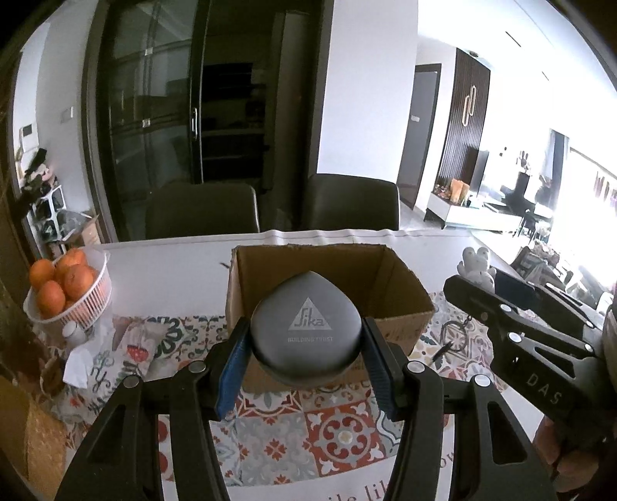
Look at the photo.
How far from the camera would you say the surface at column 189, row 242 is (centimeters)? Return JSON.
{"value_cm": 58.9}
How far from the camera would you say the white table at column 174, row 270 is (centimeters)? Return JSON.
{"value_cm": 49.0}
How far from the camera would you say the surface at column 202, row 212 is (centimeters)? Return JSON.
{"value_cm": 64.0}
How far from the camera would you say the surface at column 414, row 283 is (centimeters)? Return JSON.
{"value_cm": 29.1}
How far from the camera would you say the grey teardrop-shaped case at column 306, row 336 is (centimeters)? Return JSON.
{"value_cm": 9.8}
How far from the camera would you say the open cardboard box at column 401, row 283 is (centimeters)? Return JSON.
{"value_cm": 32.2}
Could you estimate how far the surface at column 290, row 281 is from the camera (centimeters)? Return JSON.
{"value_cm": 11.8}
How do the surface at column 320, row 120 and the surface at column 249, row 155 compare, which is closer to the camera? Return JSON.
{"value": "surface at column 320, row 120"}
